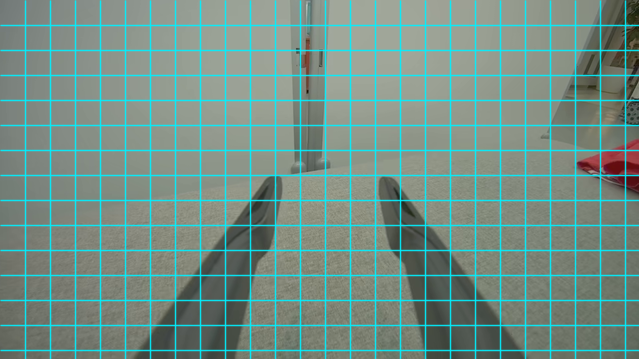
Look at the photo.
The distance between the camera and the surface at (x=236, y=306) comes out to 6.3 centimeters.
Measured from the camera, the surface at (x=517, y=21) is 66.5 centimeters away.
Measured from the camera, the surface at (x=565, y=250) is 19.1 centimeters away.
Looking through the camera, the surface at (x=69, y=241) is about 19.4 centimeters away.
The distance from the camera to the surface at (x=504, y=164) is 35.0 centimeters.
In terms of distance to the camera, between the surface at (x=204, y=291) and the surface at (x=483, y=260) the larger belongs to the surface at (x=483, y=260).
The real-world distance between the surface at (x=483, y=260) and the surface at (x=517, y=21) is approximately 81.7 centimeters.
